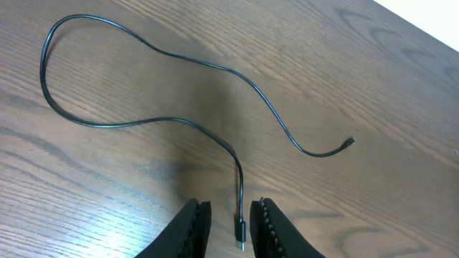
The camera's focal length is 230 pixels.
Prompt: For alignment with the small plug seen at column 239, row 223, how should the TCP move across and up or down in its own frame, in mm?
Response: right: 13 and down: 196

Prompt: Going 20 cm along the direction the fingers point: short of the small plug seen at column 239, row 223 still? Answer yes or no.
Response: no

